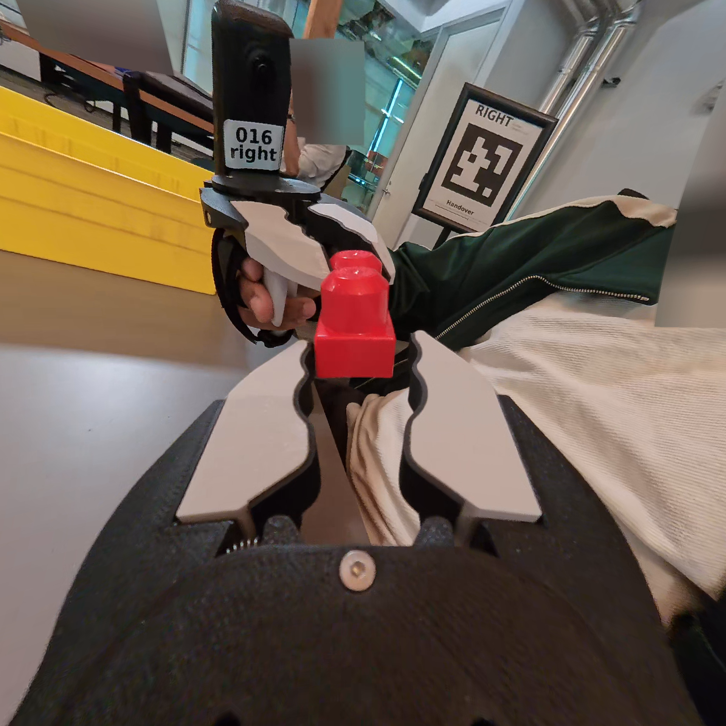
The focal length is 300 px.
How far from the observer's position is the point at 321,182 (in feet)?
6.140

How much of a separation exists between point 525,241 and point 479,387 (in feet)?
1.110

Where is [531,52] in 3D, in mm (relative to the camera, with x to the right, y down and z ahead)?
(1307, -2409, 2363)

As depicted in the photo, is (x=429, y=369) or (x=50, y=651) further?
(x=429, y=369)

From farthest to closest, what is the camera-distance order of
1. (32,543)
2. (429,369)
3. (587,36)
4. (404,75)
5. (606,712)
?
(404,75) > (587,36) > (32,543) > (429,369) > (606,712)

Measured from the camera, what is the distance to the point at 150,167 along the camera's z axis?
1.382 feet

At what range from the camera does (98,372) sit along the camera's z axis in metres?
0.218

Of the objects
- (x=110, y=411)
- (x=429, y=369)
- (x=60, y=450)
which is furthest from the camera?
(x=110, y=411)

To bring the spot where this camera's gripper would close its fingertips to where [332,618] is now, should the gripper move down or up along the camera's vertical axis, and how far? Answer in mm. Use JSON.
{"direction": "down", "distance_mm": 47}

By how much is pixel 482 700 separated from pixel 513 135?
1021 millimetres

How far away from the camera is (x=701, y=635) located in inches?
6.95

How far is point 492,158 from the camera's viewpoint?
797mm

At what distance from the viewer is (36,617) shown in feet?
0.387

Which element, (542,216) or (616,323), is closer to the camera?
(616,323)

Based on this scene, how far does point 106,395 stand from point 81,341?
6.3 cm

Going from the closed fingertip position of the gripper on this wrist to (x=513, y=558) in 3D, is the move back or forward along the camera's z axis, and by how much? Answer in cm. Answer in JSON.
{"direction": "back", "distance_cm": 8.9}

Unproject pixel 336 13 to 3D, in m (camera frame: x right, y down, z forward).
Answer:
(-0.177, -2.350, 2.050)

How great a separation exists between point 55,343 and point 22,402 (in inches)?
2.39

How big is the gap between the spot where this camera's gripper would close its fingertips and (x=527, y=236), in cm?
31.9

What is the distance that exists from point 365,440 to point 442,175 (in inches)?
32.53

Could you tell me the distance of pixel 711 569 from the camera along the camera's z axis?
18.2cm

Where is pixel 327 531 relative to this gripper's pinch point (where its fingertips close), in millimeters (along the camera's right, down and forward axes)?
(-21, 117, 50)

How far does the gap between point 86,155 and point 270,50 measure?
0.382 m

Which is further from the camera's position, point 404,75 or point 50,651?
point 404,75

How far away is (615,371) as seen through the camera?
242mm

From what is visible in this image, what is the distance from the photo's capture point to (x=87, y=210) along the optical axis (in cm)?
27.6

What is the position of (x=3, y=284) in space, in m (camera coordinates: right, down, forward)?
(-0.292, -0.064, 0.247)
